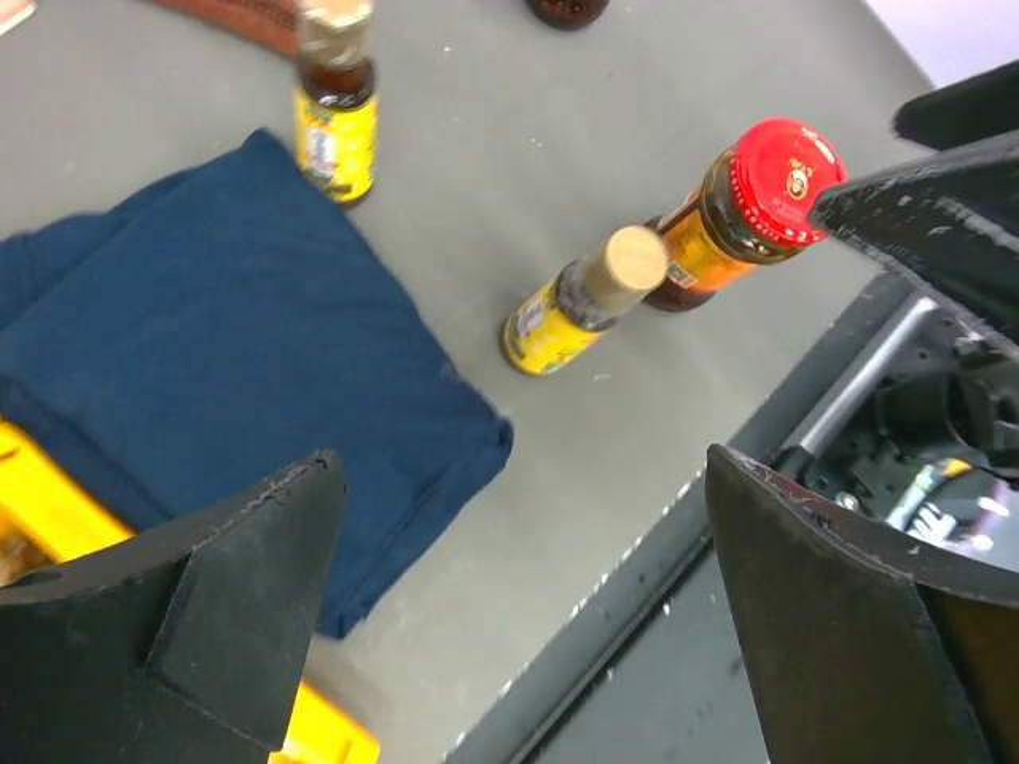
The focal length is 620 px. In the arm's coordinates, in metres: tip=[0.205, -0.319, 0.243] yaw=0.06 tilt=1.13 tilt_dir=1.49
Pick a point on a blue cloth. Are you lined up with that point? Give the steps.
Blue cloth: pixel (207, 333)
Where the gripper would land if lowered vertically: (427, 499)
Offset right in the image: about -0.112 m
Offset up in the image: about 0.081 m
Image right, in the arm's axes = (cos(yaw), sin(yaw)) = (cos(0.06), sin(0.06)) = (0.998, 0.060)
Image up, in the arm's axes = (-sin(yaw), cos(yaw)) = (-0.060, 0.998)
Move = offset right * image right + offset up * image up = -0.112 * (0.998, 0.060) + 0.081 * (-0.060, 0.998) = (-0.117, 0.074) m
Target = tip + move = (0.205, -0.319) + (-0.117, 0.074) = (0.088, -0.245) m
Distance to move = sqrt((-0.117)^2 + 0.074^2) = 0.138 m
Lined up (within 0.02 m)? 0.138 >= 0.02, so no
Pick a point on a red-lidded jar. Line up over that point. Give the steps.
Red-lidded jar: pixel (741, 222)
Where the gripper would land if lowered vertically: (427, 499)
Offset right in the image: about 0.139 m
Offset up in the image: about 0.132 m
Image right, in the arm's axes = (cos(yaw), sin(yaw)) = (cos(0.06), sin(0.06)) = (0.998, 0.060)
Image up, in the arm's axes = (-sin(yaw), cos(yaw)) = (-0.060, 0.998)
Move = offset right * image right + offset up * image up = 0.139 * (0.998, 0.060) + 0.132 * (-0.060, 0.998) = (0.131, 0.140) m
Target = tip + move = (0.205, -0.319) + (0.131, 0.140) = (0.336, -0.179) m
Distance to move = sqrt(0.131^2 + 0.140^2) = 0.192 m
Already lined up (within 0.02 m)? 0.192 >= 0.02, so no
